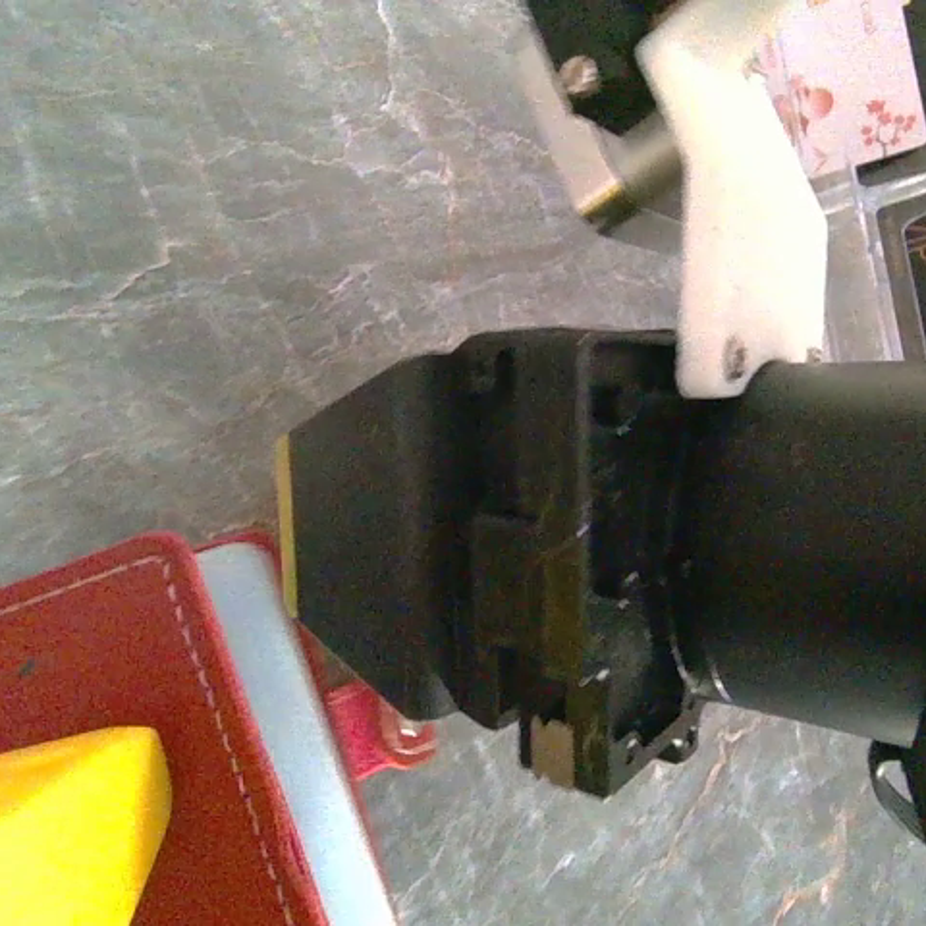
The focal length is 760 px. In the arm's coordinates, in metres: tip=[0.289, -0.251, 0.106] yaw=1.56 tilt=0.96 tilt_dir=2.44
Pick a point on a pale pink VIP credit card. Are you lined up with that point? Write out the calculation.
Pale pink VIP credit card: pixel (838, 58)
Going straight down, the gripper lands at: (531, 745)
Gap right in the picture ≈ 0.196 m
Gap up in the picture ≈ 0.238 m
Picture right, in the arm's axes = (cos(yaw), sin(yaw)) = (cos(1.56), sin(1.56)) = (0.011, 1.000)
Picture up, in the arm's axes = (-sin(yaw), cos(yaw)) = (-1.000, 0.011)
Move = gap right × picture right + gap up × picture up = 0.196 × (0.011, 1.000) + 0.238 × (-1.000, 0.011) = (-0.236, 0.199) m
Target = tip + move = (0.289, -0.251) + (-0.236, 0.199) = (0.053, -0.052) m
Length of the move = √((-0.236)² + 0.199²) = 0.309 m
Lined up (within 0.02 m)? 0.309 ≥ 0.02, so no
